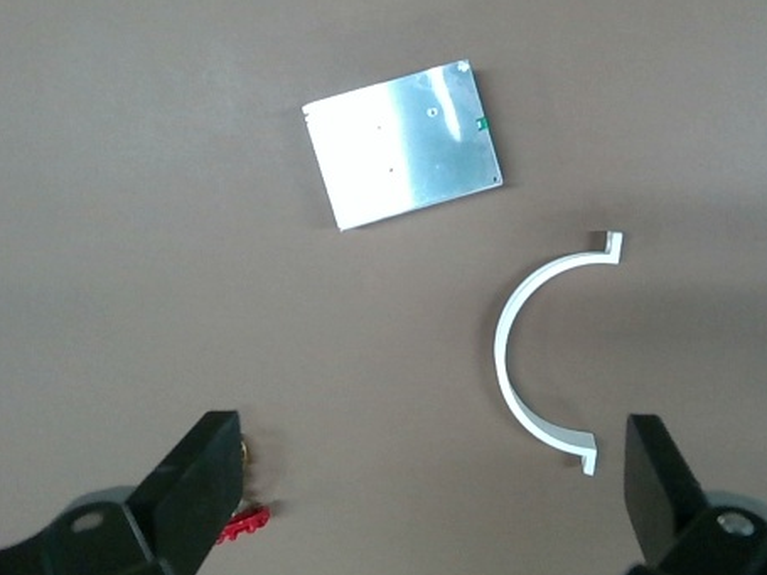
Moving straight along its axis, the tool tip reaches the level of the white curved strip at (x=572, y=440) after 35.8 centimetres.
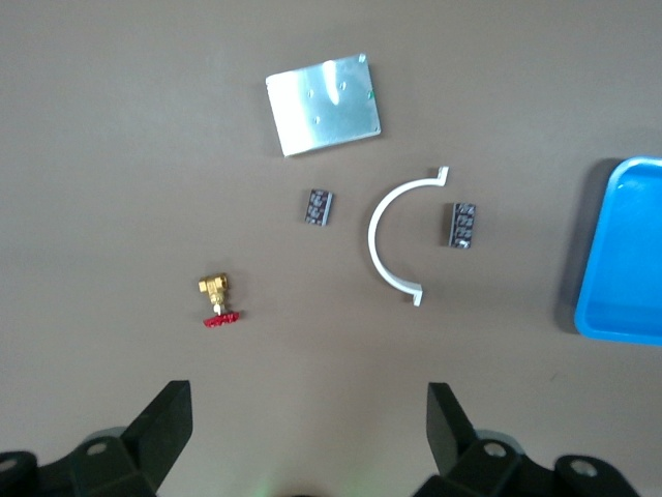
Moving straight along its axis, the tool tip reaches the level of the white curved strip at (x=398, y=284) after 41.5 centimetres.
